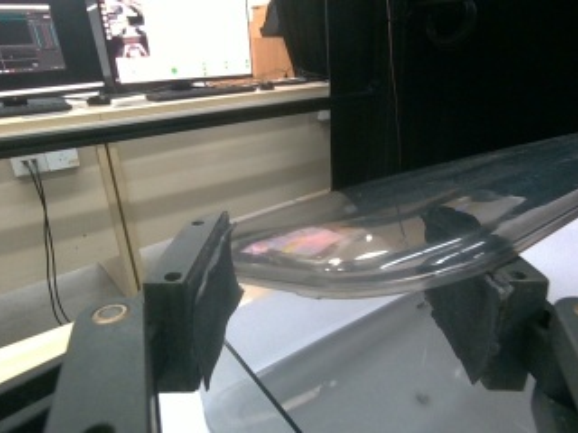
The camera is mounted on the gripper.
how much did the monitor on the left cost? Can't tell the monitor's price from a photo.
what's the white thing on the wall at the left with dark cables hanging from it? That's a wall power socket with cables running down from it.
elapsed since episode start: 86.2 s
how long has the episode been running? 86.2 s
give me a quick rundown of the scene Two dark gripper jaws are in the foreground, with a clear, shiny plastic-looking object between and behind them. Behind that there's a desk with two monitors switched on, and a wall socket with cables below it. The upper right is mostly taken up by something black.
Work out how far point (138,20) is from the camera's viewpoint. 1.47 m.
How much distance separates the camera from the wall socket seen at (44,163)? 1.13 m.
